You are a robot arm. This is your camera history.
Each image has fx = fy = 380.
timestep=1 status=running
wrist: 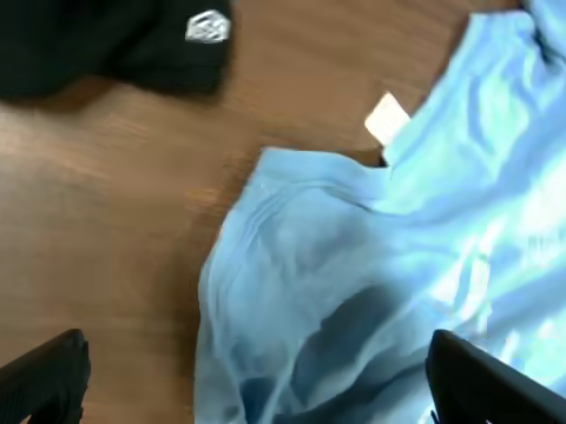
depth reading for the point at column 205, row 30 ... 17.9 centimetres
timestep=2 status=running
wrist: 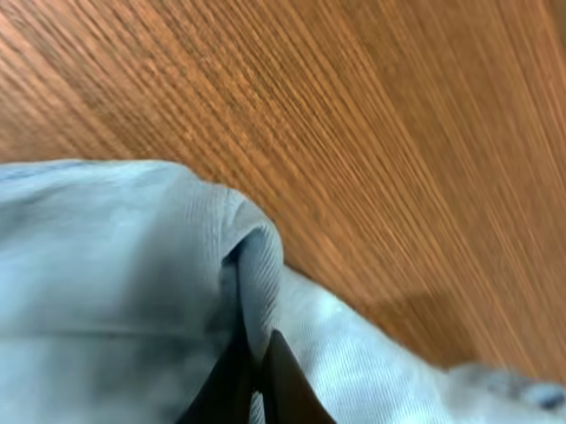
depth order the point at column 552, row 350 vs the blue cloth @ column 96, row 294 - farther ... the point at column 552, row 350
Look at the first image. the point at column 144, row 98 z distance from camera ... 19.0 centimetres
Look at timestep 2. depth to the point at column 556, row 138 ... 18.0 centimetres
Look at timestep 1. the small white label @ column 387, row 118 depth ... 24.4 centimetres
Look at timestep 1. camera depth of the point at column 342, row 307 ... 25.3 centimetres
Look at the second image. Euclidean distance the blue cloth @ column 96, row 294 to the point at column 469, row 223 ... 13.5 centimetres
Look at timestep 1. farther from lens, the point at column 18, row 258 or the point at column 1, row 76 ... the point at column 18, row 258
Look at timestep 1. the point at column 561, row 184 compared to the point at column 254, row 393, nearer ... the point at column 254, row 393
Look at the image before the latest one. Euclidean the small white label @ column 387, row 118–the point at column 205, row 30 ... 12.3 centimetres
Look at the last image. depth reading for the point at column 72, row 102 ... 8.2 centimetres
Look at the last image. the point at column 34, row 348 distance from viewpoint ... 7.8 centimetres
